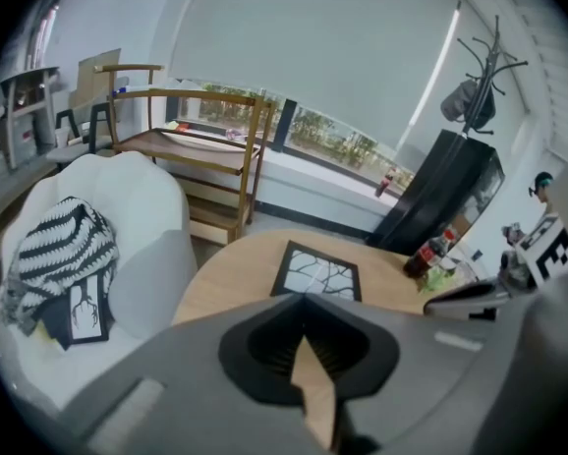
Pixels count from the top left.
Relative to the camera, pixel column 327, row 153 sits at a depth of 39.5 in.
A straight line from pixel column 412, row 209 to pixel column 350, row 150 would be 25.1 in long.
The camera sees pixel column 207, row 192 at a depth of 31.8 in.
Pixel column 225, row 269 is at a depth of 8.1 in.
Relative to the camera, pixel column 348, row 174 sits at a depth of 41.2 in.
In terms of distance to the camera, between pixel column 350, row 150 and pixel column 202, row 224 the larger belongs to pixel column 350, row 150.
